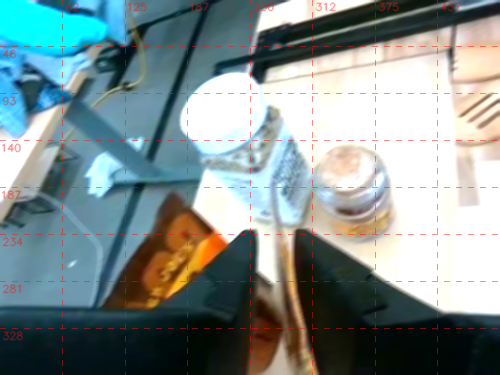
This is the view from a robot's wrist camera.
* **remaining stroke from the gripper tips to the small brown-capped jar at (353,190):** 7 cm.
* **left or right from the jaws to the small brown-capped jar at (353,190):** Right.
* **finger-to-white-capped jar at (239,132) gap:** 7 cm.
